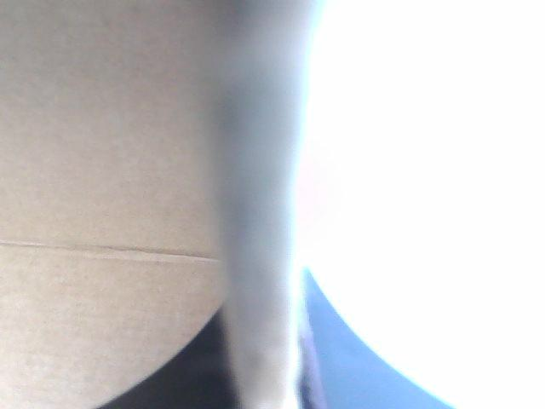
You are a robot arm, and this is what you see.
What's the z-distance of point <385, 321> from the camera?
7.2 in.
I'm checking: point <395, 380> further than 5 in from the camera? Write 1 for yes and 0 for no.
0
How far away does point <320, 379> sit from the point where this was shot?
2.7 in.
